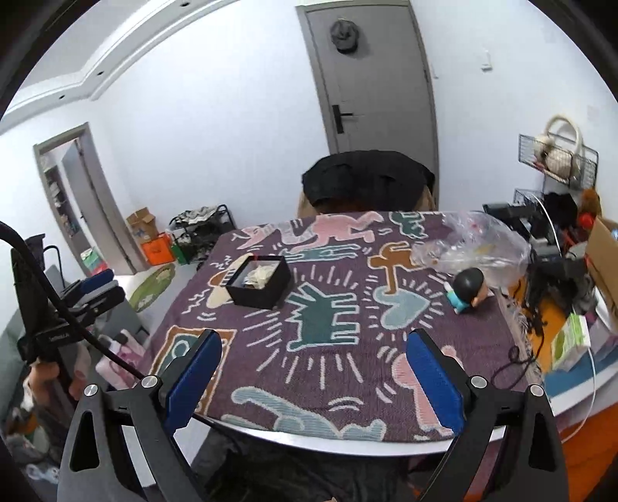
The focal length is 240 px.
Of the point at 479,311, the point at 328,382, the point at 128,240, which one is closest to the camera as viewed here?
the point at 328,382

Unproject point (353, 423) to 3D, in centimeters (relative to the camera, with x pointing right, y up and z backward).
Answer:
(5.6, -21.8, -27.3)

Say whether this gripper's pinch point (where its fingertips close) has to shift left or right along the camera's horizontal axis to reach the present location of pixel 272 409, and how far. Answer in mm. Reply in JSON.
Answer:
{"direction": "left", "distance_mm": 63}

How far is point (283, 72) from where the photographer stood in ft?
4.44

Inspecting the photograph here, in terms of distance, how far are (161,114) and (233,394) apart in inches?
95.22

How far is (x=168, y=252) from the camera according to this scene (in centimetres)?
238.7

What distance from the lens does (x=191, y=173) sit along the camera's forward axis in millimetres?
1931

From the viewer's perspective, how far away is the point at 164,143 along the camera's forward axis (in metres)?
1.74

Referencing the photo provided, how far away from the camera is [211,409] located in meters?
0.32

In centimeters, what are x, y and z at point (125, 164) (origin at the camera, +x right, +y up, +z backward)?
(-211.6, 114.0, -187.5)

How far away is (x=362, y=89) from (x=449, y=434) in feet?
6.33

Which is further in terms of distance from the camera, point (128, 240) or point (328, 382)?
point (128, 240)

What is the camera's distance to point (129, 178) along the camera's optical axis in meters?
1.98

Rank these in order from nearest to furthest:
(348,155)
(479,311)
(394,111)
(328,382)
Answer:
(328,382)
(479,311)
(348,155)
(394,111)

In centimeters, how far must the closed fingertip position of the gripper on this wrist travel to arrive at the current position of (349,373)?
25.5

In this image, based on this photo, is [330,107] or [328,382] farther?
[330,107]

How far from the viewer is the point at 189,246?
2.20 metres

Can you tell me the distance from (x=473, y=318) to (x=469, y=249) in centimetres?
14.0

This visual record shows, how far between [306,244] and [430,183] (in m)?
0.56

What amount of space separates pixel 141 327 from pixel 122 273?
5.810ft

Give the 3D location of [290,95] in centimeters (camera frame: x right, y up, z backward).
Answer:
(-17.4, 130.5, -147.4)

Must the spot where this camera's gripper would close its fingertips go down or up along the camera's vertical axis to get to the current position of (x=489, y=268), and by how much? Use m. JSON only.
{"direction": "up", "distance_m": 0.031}

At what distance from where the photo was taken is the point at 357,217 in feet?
2.27

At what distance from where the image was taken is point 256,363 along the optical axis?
38.6 cm

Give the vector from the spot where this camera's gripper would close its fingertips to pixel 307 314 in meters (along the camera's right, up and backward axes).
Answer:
(-0.012, -0.059, -0.334)

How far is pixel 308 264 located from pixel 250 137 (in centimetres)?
161.1

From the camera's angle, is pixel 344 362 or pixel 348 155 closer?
pixel 344 362
